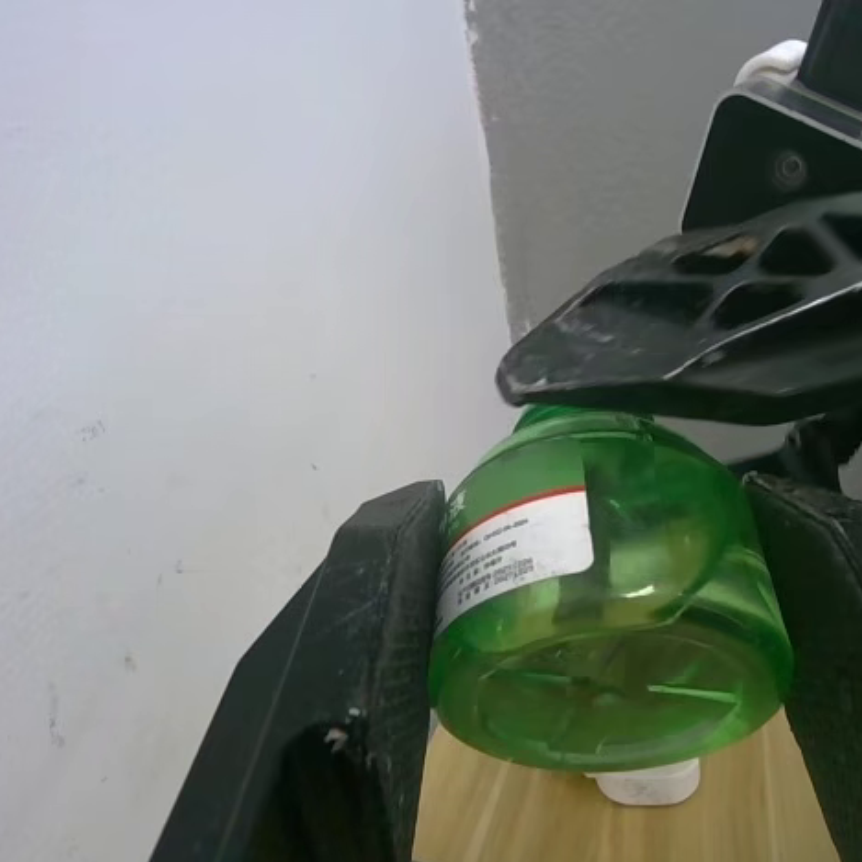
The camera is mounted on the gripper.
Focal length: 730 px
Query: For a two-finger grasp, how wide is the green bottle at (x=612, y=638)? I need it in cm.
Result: 3.7
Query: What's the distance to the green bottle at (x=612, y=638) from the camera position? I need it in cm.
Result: 7.2
